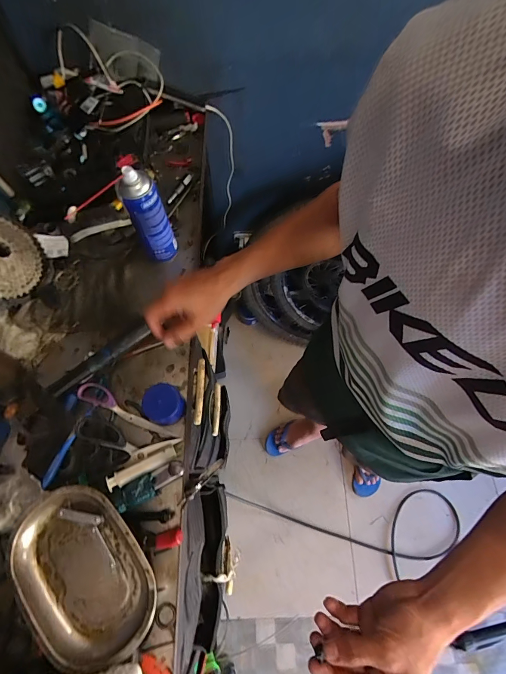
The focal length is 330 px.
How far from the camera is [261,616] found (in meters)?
1.121

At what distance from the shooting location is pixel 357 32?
2.771 ft

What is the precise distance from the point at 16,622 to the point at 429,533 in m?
1.279

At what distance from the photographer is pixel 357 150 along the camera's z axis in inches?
10.43

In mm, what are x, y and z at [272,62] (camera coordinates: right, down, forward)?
(49, -681, 815)

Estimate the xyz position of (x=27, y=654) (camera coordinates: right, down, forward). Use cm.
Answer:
(-29.9, 42.1, 43.6)

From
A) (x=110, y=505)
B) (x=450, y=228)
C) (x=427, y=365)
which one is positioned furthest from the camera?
(x=110, y=505)

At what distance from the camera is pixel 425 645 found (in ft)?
1.034

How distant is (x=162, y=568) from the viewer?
1.593ft

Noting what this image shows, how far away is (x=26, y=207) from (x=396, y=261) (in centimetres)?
81.7

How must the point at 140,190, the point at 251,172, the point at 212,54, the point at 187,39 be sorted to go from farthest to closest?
the point at 251,172 > the point at 212,54 > the point at 187,39 > the point at 140,190

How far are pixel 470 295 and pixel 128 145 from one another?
853 mm

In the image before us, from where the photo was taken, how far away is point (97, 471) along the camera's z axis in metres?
0.524

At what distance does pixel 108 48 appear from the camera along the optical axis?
80.7 centimetres

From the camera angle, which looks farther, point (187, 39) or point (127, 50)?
point (127, 50)

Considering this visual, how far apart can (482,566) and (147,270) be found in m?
0.701

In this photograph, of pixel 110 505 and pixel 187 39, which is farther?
pixel 187 39

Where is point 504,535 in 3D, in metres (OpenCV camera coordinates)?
(0.280, 0.222, 0.366)

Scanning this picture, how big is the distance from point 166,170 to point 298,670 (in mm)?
1554

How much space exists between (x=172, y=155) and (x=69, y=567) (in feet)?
2.838

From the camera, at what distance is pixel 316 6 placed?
743 mm

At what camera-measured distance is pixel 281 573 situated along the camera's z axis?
1164 mm

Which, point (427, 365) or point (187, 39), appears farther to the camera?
point (187, 39)
